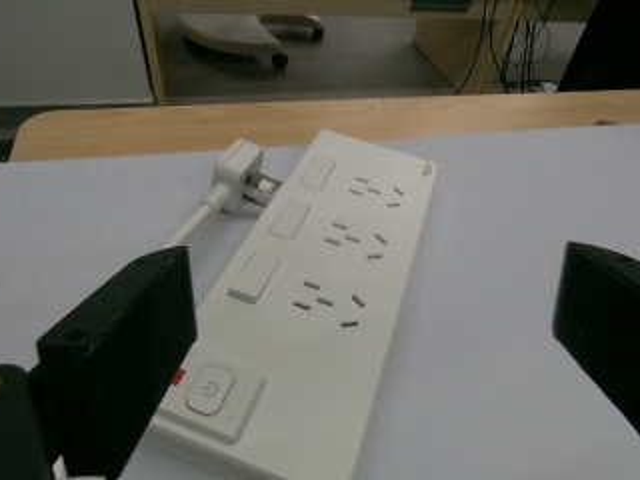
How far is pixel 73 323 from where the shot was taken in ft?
0.219

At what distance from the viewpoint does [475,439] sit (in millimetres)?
193

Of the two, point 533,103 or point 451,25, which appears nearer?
point 533,103

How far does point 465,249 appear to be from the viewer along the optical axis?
27.4cm

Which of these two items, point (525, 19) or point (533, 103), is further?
point (525, 19)

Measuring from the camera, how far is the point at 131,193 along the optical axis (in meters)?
0.273

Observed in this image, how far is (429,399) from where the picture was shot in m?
0.204

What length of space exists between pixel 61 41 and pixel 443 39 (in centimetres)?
135.7

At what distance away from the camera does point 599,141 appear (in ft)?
1.257

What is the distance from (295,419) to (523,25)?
182.3cm

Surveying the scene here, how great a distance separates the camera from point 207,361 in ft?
0.576

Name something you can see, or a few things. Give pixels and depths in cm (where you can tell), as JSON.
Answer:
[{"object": "power strip", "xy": [325, 281], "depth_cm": 21.2}, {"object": "cord", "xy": [189, 225]}]

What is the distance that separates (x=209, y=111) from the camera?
1.255 feet

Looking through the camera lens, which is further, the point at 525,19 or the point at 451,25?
the point at 451,25

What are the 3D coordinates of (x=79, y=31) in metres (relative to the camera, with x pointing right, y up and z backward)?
(-0.605, 0.525, -1.095)

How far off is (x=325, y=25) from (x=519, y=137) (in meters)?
1.884

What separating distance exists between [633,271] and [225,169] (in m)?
0.208

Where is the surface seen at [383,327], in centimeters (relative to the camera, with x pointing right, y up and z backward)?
(2.9, -4.0, -19.9)
